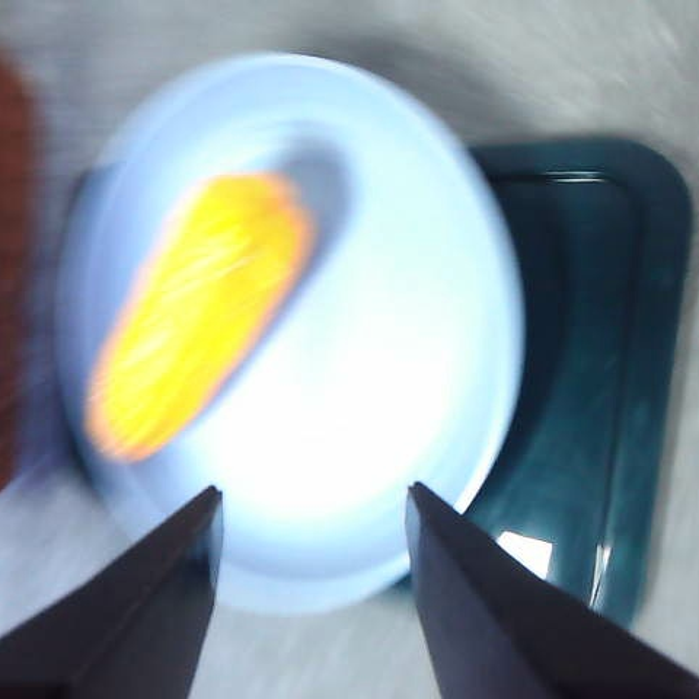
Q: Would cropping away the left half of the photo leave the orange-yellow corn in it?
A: no
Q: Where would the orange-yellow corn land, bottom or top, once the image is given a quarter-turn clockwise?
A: top
